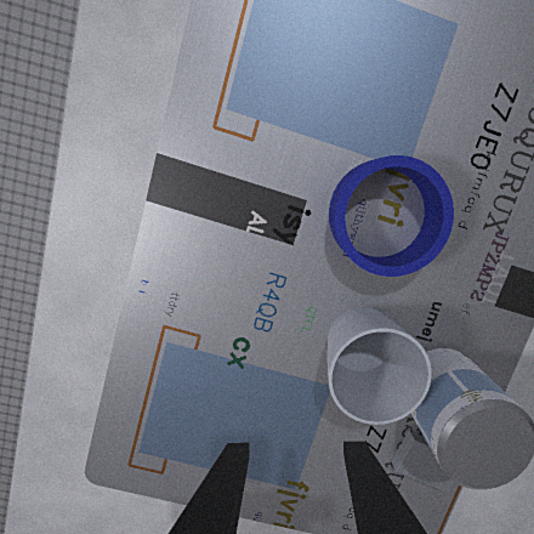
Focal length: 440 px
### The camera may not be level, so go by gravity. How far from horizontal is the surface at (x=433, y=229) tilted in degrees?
89

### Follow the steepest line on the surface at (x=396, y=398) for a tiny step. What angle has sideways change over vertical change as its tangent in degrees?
4

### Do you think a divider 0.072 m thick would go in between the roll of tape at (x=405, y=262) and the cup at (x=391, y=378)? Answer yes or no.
No

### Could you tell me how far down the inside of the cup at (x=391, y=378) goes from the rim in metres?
0.079

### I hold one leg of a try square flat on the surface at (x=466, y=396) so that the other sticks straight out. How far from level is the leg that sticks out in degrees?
0

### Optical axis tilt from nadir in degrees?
11

